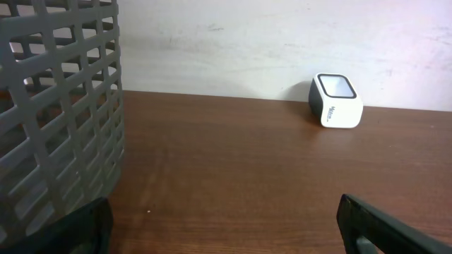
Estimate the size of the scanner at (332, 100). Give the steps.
Real size ≈ 11.9 cm
Edges: (308, 99), (362, 102)
Size in the image = √((362 - 308)² + (102 - 99)²) = 54 px
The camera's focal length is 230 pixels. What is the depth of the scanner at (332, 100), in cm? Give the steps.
Depth = focal length × real size / size in the image = 230 × 11.9 / 54 = 50.7 cm
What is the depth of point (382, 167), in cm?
40.0
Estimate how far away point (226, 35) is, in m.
0.555
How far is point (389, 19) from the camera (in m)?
0.526
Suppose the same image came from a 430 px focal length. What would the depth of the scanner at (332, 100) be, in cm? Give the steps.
Depth = focal length × real size / size in the image = 430 × 11.9 / 54 = 94.8 cm
